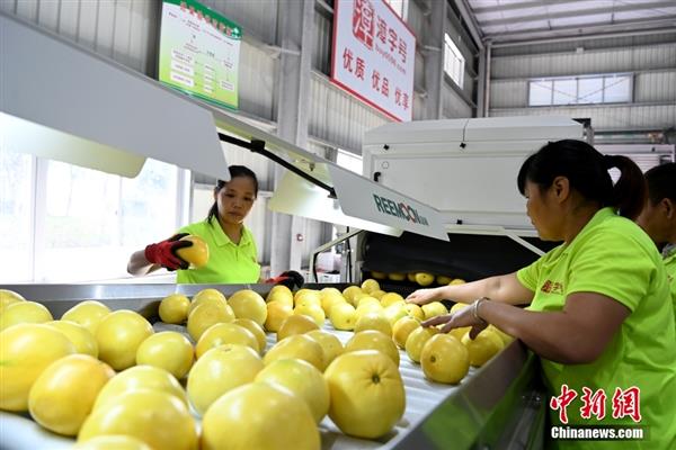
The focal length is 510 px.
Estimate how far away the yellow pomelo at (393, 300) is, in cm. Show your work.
Edge pixels: (380, 303), (402, 296)
Real size ≈ 9.1 cm
Apparent size = sqrt((402 - 380)^2 + (303 - 296)^2) = 23 px
Distance = focal length * real size / apparent size = 510 * 9.1 / 23 = 201.8 cm
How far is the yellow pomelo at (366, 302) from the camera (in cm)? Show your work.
Edge pixels: (356, 303), (379, 301)
Real size ≈ 8.7 cm
Apparent size = sqrt((379 - 356)^2 + (303 - 301)^2) = 23 px
Distance = focal length * real size / apparent size = 510 * 8.7 / 23 = 192.9 cm
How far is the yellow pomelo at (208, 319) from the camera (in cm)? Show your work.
Edge pixels: (187, 329), (228, 304)
Real size ≈ 12.7 cm
Apparent size = sqrt((228 - 187)^2 + (329 - 304)^2) = 48 px
Distance = focal length * real size / apparent size = 510 * 12.7 / 48 = 134.9 cm
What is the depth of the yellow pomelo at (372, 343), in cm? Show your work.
Edge pixels: (345, 343), (400, 359)
Real size ≈ 13.5 cm
Apparent size = sqrt((400 - 345)^2 + (359 - 343)^2) = 57 px
Distance = focal length * real size / apparent size = 510 * 13.5 / 57 = 120.8 cm
